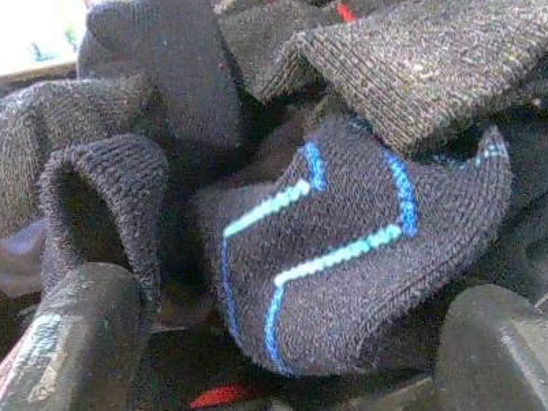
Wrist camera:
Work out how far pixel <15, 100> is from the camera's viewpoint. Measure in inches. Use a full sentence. In this image, the depth of pixel <15, 100> is roughly 5.0 inches.
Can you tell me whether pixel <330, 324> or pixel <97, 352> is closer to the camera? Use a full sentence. When pixel <330, 324> and pixel <97, 352> are compared by distance to the camera, the closer is pixel <97, 352>.
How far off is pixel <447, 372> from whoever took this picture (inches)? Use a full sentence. Pixel <447, 372> lies at roughly 3.5 inches from the camera.
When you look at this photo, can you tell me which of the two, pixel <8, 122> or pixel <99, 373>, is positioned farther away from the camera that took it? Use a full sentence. Between pixel <8, 122> and pixel <99, 373>, the greater distance from the camera belongs to pixel <8, 122>.
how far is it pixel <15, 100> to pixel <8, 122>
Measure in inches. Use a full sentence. The 3D distance between pixel <15, 100> and pixel <8, 122> comes to 0.4 inches.
